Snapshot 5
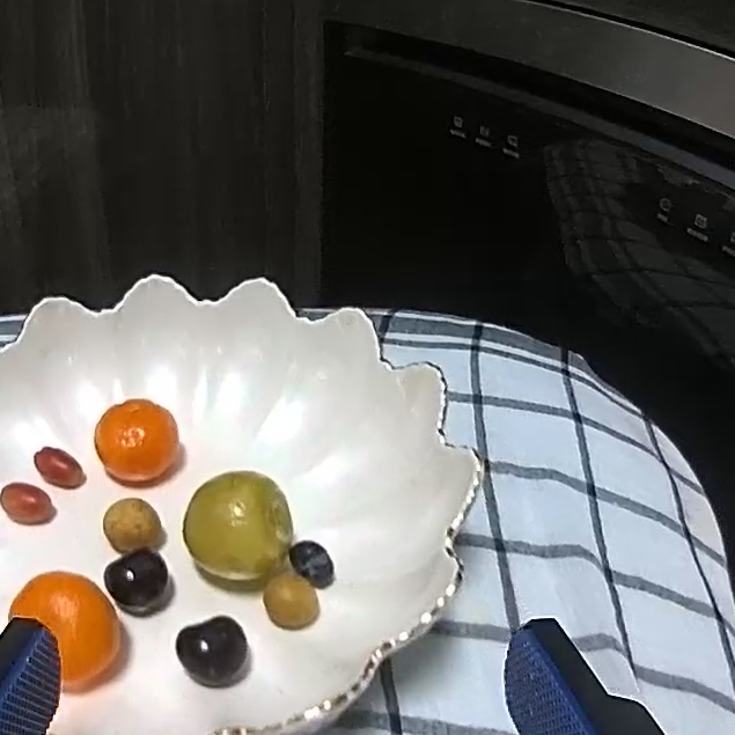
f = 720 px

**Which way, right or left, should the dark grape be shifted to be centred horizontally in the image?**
right

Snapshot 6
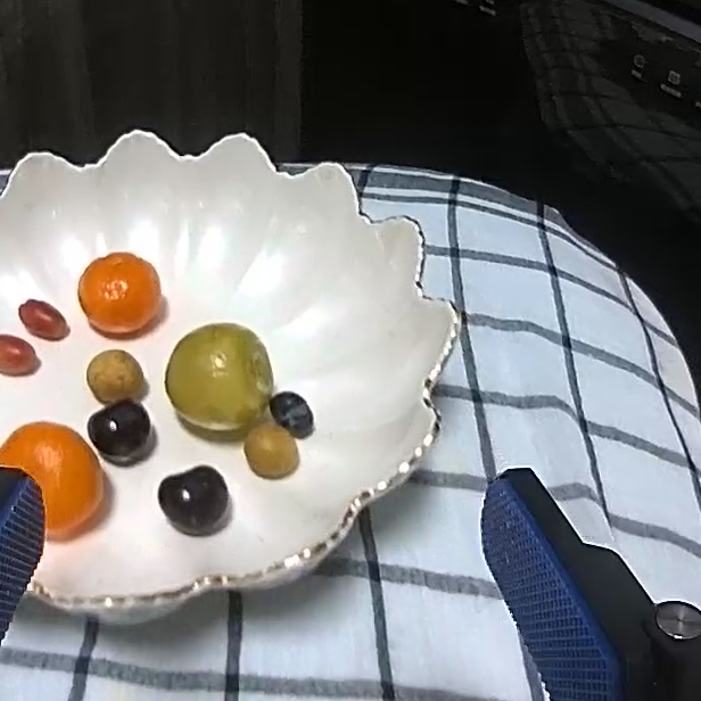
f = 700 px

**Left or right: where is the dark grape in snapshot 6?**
left

